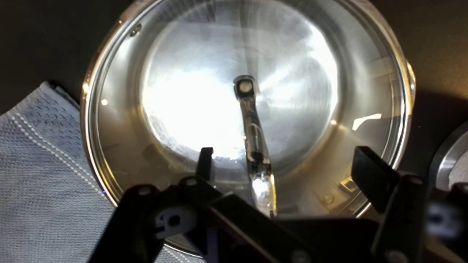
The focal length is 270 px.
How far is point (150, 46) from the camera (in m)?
0.275
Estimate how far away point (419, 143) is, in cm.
35.4
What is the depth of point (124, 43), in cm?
18.6
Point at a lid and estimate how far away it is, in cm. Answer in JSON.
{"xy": [320, 58], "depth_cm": 29.4}
